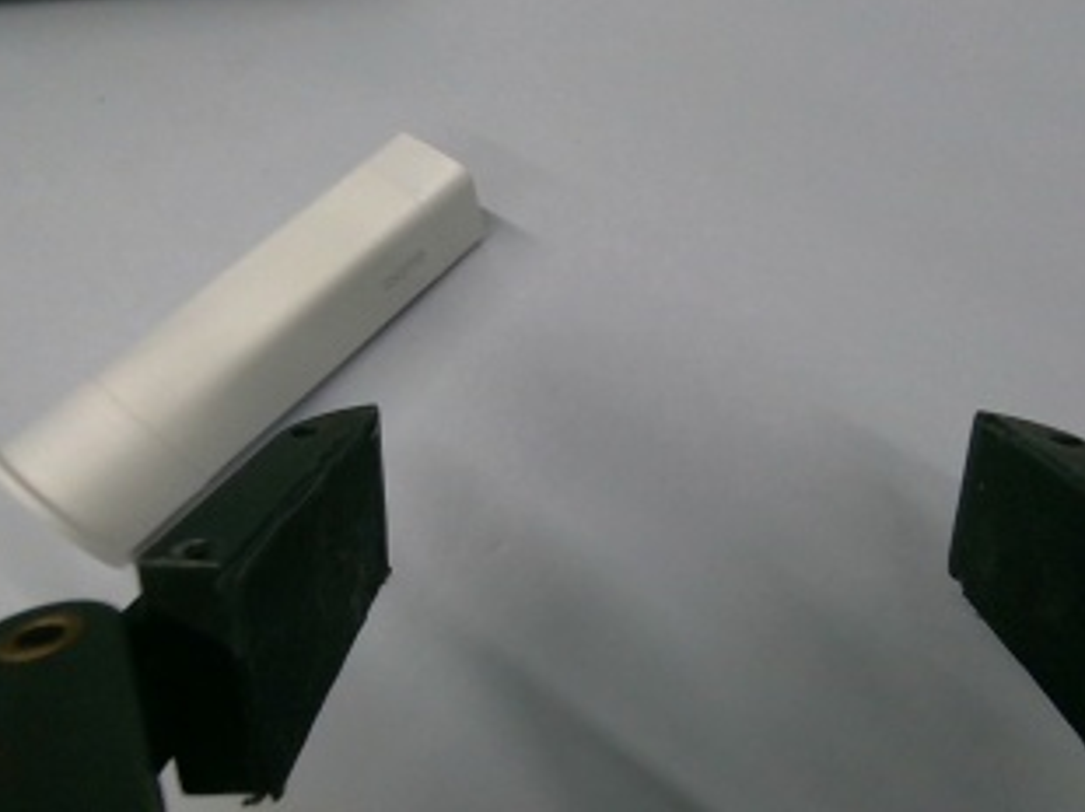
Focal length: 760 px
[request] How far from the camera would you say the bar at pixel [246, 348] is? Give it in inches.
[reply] Approximately 4.9 in.
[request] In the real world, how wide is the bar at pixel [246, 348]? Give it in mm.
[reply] Approximately 24 mm.
